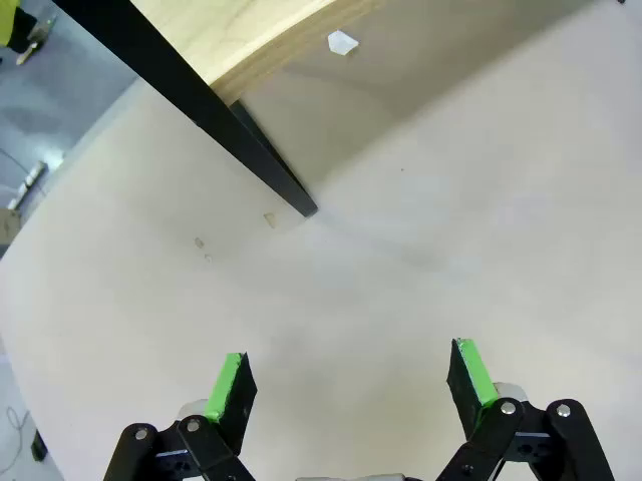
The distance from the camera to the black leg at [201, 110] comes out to 104 millimetres.
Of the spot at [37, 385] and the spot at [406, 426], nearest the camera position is the spot at [406, 426].
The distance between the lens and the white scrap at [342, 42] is 268 millimetres.
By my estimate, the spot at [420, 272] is 236 millimetres from the camera.
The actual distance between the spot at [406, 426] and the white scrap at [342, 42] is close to 297 millimetres.
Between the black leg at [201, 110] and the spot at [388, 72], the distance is 200 millimetres.
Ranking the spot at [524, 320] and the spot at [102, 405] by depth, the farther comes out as the spot at [102, 405].
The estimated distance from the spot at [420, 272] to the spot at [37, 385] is 406 millimetres.
